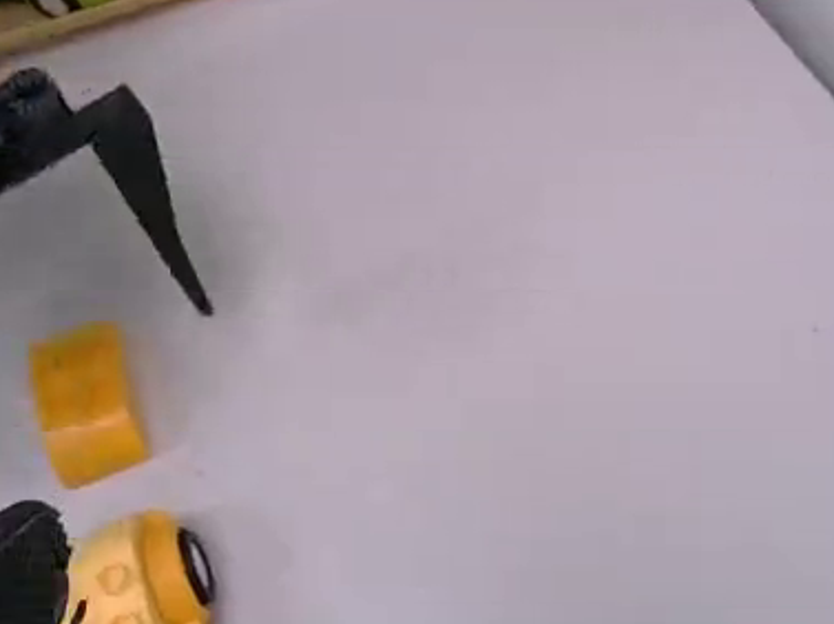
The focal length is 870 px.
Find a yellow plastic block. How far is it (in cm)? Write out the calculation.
Location: (85, 406)
Endpoints: (70, 333), (102, 476)
Apparent span = √((102 - 70)² + (476 - 333)²) = 147 px
Physical span ≈ 5.7 cm
Depth = focal length · physical span / apparent span = 870 · 5.7 / 147 = 33.7 cm
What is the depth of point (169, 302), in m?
0.371
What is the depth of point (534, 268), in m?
0.384
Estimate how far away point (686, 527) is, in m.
0.329
